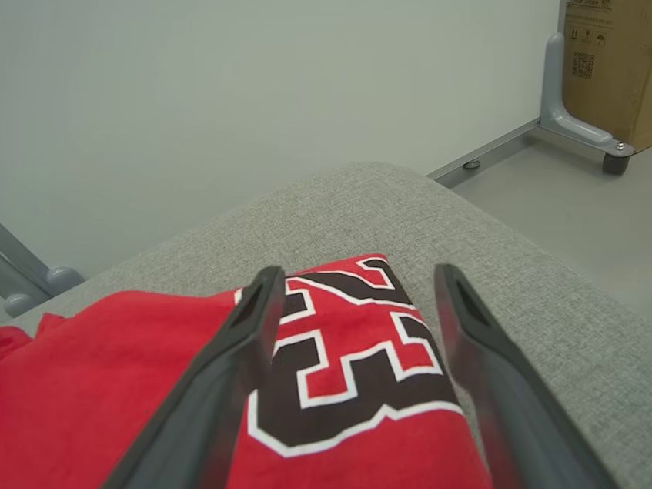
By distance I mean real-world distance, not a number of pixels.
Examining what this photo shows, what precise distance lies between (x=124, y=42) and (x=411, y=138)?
0.495m

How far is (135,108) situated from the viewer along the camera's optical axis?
1.649 ft

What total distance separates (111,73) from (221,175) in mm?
194

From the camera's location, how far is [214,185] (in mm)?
607

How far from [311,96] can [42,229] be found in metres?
0.429

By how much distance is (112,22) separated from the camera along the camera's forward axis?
17.25 inches

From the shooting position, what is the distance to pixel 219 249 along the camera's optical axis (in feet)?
0.890

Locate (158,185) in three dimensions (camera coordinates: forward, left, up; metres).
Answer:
(0.569, 0.246, 0.087)

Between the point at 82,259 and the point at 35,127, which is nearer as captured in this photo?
the point at 35,127

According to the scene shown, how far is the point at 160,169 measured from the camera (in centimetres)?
55.8

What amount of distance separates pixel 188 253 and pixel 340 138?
17.49 inches

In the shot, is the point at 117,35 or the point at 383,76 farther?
the point at 383,76

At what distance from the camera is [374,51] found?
598 mm

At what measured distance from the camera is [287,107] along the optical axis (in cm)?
59.0

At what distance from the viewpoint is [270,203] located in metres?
0.298

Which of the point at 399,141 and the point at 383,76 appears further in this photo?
the point at 399,141

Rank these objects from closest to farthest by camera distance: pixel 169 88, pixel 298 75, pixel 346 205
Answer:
pixel 346 205 → pixel 169 88 → pixel 298 75

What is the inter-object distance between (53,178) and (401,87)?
1.783 ft

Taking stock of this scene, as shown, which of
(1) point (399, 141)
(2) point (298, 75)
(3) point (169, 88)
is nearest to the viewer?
(3) point (169, 88)

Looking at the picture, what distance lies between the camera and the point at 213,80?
1.714 feet

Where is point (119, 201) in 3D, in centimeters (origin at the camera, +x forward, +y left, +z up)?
(55.7, 29.6, 6.2)

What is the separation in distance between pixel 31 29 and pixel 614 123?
97.4 cm

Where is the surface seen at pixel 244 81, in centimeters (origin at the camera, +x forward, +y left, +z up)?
(54.2, 11.4, 23.2)
